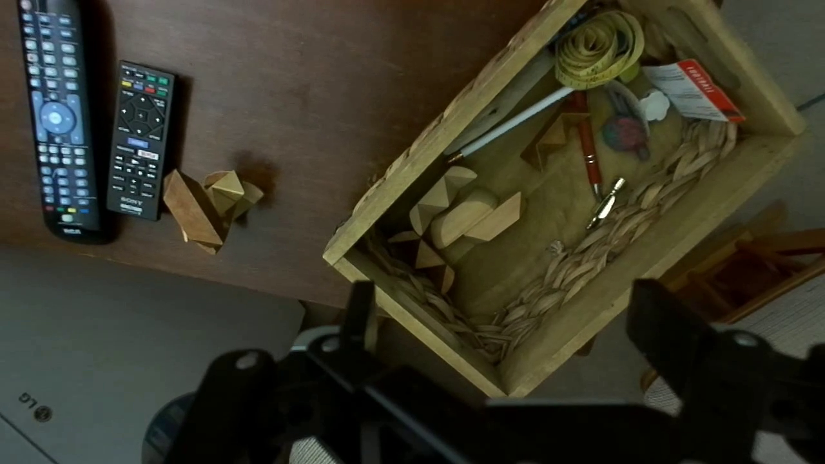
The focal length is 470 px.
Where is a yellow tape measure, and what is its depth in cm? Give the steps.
Location: (599, 51)
Edges: (581, 23), (614, 78)
Size in the image = √((614 − 581)² + (78 − 23)²) = 64 px
Real size ≈ 4.9 cm
Depth = focal length × real size ÷ size in the image = 470 × 4.9 ÷ 64 = 36.0 cm
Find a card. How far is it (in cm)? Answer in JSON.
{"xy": [693, 91], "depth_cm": 36.4}
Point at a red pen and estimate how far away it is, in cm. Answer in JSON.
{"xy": [588, 145], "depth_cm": 42.3}
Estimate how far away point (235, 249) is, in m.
0.456
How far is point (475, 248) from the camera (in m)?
0.457
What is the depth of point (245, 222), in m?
0.449
